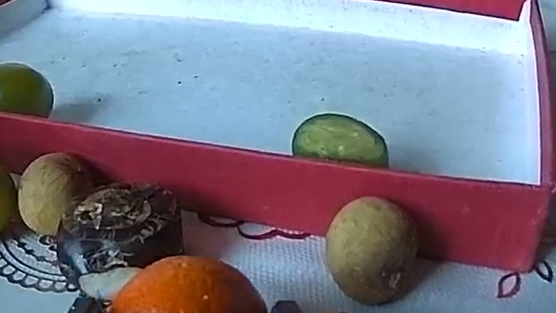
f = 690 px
If the dark brown chunk should be pushed toward the green tomato @ (13, 90), do the fingers go on its right or left side in the camera image?
Options: left | right
right
Suppose the robot picks up the green tomato @ (13, 90), then the dark brown chunk. Which way does its hand move between the picks, left or right?
Options: right | left
right
